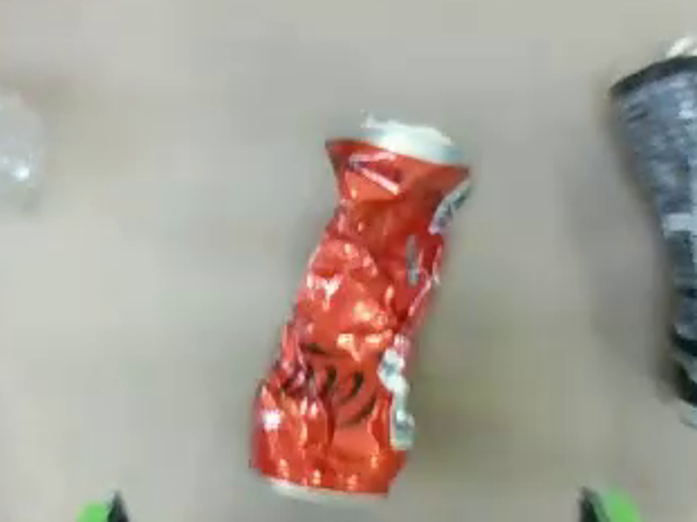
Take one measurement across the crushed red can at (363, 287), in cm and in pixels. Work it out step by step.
Physical size ≈ 12.3 cm
Opposite edges: (316, 493), (401, 124)
Size in pixels = √((401 - 316)² + (493 - 124)²) = 379 px
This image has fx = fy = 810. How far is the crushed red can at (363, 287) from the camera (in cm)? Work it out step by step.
Distance from the camera = focal length · physical size / size in pixels = 810 · 12.3 / 379 = 26.3 cm
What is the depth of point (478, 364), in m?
0.30
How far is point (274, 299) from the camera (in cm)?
30.4
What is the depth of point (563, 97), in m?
0.29
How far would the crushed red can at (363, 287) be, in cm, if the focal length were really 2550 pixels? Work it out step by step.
Distance from the camera = focal length · physical size / size in pixels = 2550 · 12.3 / 379 = 82.8 cm
